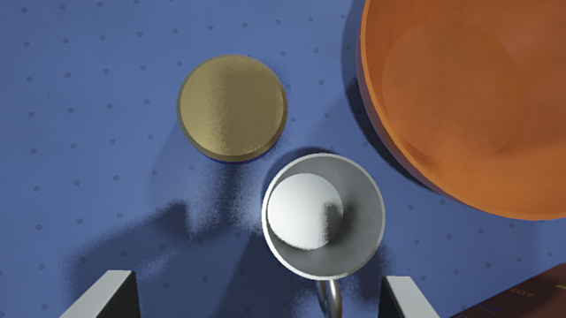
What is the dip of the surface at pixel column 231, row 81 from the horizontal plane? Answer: 0 deg
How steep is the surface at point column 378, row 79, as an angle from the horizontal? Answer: 44 deg
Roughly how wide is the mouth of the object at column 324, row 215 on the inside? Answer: 7cm
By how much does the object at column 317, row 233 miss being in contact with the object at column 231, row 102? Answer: 2cm
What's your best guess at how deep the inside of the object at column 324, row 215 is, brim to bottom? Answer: 7cm
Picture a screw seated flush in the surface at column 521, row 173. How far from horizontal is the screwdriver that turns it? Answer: 38 deg
